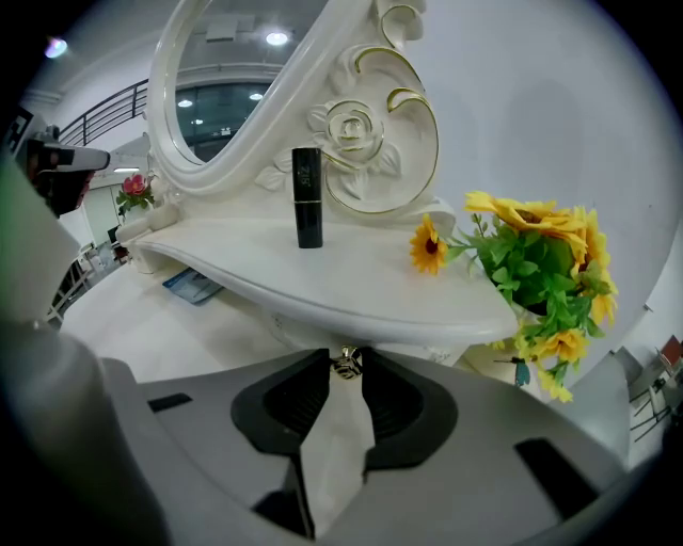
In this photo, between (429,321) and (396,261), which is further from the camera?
(396,261)

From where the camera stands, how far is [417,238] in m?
0.099

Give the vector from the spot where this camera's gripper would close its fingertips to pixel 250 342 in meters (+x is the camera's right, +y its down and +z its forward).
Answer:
(-0.092, 0.022, 0.041)

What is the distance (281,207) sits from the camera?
7.77 inches

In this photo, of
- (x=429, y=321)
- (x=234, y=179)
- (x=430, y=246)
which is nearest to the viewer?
(x=429, y=321)

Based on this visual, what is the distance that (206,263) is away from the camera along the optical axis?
4.09 inches

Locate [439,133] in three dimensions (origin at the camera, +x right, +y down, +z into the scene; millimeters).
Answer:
(86, -126, 108)

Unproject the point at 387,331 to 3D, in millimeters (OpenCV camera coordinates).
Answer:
(19, 26, 66)

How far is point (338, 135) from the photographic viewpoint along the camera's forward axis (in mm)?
122

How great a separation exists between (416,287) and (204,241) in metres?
0.206

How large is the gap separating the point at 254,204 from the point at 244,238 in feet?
0.295

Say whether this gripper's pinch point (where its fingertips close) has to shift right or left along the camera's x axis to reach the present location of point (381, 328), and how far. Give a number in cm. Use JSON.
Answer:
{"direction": "right", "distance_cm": 2.3}

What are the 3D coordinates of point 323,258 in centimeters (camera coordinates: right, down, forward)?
(-1.5, -0.9, 11.3)

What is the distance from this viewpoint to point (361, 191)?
160 mm

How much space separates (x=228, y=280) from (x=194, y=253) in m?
0.072

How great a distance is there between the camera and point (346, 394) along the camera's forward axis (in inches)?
4.76

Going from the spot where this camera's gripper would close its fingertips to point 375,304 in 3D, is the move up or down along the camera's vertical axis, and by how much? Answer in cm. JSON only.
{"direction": "up", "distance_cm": 3.7}

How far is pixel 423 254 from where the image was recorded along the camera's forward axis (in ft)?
0.312

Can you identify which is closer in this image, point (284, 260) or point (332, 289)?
point (332, 289)

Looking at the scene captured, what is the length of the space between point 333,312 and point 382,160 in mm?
144

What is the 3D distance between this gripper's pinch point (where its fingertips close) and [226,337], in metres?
0.133

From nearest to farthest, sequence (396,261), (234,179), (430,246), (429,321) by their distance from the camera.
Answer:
(429,321), (430,246), (396,261), (234,179)

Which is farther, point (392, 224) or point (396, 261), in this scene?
point (392, 224)

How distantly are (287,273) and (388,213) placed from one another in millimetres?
123

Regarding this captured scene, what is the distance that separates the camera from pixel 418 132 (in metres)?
0.113

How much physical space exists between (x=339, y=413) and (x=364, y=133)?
233 mm

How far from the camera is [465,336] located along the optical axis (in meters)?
0.061
